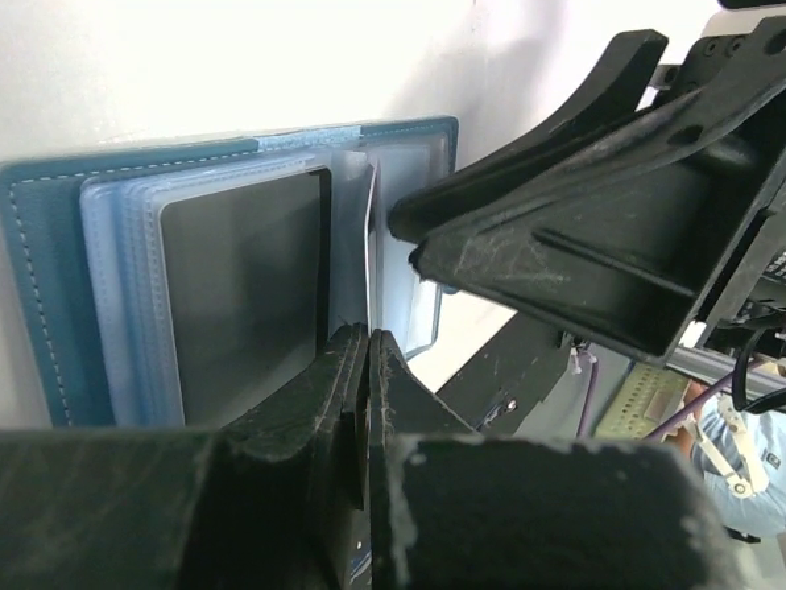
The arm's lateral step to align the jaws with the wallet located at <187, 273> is 43 mm to the left.
